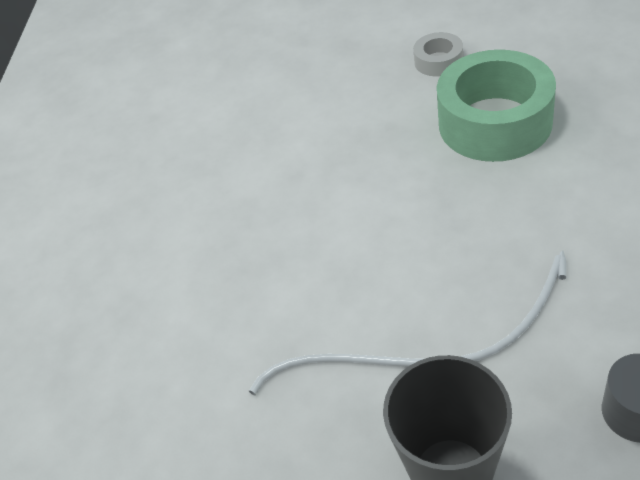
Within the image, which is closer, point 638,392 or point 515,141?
point 638,392

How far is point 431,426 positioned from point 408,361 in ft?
0.235

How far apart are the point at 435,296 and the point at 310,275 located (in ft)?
0.372

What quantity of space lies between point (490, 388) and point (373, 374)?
5.37 inches

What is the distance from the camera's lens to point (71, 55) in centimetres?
100.0

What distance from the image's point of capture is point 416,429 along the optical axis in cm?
55.4

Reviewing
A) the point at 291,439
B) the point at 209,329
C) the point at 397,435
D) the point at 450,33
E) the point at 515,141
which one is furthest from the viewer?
the point at 450,33

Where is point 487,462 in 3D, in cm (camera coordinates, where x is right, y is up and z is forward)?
(10.1, -13.4, 47.5)

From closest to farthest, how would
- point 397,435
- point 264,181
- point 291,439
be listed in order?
point 397,435 → point 291,439 → point 264,181

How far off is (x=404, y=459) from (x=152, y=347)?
10.90 inches

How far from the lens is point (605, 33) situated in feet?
2.826

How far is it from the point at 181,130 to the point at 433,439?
46.0cm

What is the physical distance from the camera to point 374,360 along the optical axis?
2.066 feet

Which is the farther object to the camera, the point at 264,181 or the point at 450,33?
the point at 450,33

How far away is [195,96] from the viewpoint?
2.964 ft

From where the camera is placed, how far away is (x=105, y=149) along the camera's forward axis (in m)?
0.867

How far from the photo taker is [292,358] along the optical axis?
0.643 meters

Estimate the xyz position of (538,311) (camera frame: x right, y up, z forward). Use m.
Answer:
(0.176, -0.058, 0.636)

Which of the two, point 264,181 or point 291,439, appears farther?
point 264,181

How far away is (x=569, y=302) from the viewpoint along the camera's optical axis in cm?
64.3

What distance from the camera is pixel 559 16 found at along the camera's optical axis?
0.894 m

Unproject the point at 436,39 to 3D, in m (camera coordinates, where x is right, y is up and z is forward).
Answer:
(0.129, 0.222, 0.873)

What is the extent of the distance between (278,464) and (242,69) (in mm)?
499
